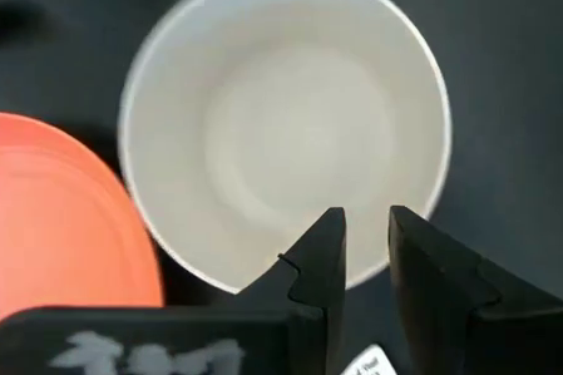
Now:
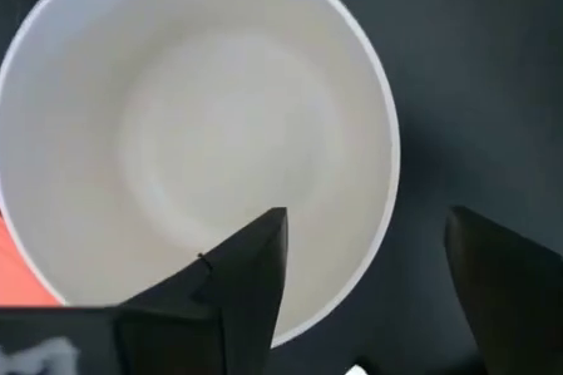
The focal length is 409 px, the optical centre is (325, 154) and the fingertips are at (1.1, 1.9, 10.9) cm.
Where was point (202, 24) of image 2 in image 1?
[290, 42]
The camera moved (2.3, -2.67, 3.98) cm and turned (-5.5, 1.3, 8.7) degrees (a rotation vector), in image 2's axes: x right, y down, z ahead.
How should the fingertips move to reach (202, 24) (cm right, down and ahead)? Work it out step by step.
In image 1: (290, 42)
Lens distortion: small
Without the rotation = (290, 42) rotated by (5.5, -1.3, -8.7) degrees = (259, 6)
Shift in x = 259 − 202 = 57 px
Pixels from centre = 259 − 325 = -66 px
Depth = (focal length × move right − pixels from centre × move ahead) ÷ shift = (409 × 2.3 − (-66) × 3.98) ÷ 57 = (940.7 − (-262.68)) ÷ 57 = 1203.38 ÷ 57 = 21.1 cm
Right of the camera = (x − centre x) × depth ÷ focal length = (202 − 325) × 21.1 ÷ 409 = -6.3 cm
Down from the camera = (y − centre y) × depth ÷ focal length = (24 − 154) × 21.1 ÷ 409 = -6.7 cm
From the fingertips = (right, down, depth) − fingertips = (-6.3, -6.7, 21.1) − (1.1, 1.9, 10.9) = (-7.4, -8.6, 10.2) cm
Between the fingers? no
